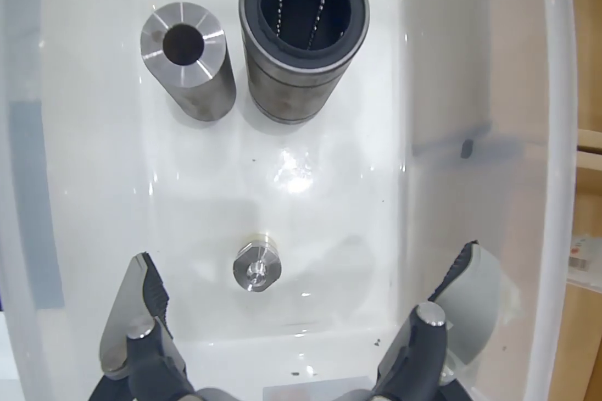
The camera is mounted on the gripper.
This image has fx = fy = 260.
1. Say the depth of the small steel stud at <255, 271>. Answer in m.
0.133 m.
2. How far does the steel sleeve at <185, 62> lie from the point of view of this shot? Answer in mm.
121 mm.
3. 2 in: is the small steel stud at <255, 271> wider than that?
Nope.
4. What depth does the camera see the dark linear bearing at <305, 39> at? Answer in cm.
12.9 cm.
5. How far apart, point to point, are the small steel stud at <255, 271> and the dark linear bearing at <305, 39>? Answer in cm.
12.0 cm.
